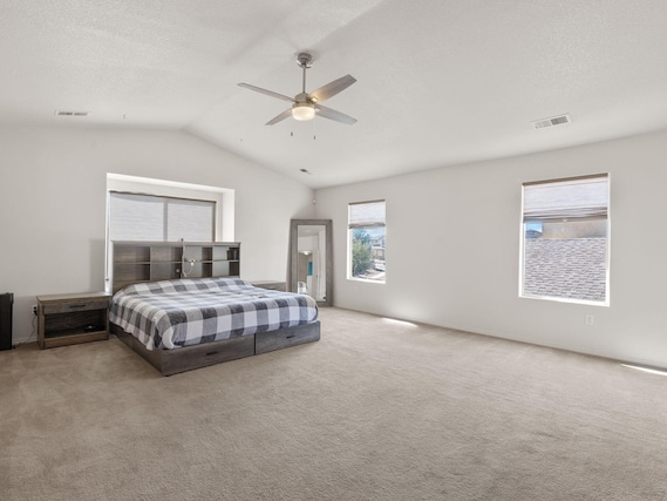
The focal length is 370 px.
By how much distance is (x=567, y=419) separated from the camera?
9.20 ft

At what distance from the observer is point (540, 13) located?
268 cm

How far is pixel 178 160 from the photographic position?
584cm

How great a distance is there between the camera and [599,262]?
451cm

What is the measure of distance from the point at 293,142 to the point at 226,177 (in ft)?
5.02

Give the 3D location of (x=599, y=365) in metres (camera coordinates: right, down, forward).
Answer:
(2.84, 1.23, 4.09)

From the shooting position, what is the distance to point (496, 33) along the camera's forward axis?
115 inches

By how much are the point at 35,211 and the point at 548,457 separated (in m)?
5.86

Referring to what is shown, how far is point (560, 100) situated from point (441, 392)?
2.95m

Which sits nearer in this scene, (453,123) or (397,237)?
(453,123)

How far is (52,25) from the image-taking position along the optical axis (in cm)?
251

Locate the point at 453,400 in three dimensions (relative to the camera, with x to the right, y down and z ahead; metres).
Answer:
(0.97, 1.23, 3.07)

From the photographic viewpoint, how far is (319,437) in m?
2.45

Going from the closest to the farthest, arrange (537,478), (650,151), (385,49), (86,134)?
(537,478), (385,49), (650,151), (86,134)

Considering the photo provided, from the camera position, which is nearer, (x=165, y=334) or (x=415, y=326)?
(x=165, y=334)

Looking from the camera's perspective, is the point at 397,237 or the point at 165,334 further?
the point at 397,237

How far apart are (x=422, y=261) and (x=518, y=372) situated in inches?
100

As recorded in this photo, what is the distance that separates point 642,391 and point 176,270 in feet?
19.3

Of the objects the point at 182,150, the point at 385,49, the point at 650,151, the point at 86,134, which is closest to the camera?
the point at 385,49

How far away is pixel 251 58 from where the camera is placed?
343 centimetres

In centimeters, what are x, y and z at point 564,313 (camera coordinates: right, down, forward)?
(282, 78, 467)

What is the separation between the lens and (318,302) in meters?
7.43

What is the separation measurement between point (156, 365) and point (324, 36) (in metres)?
3.44
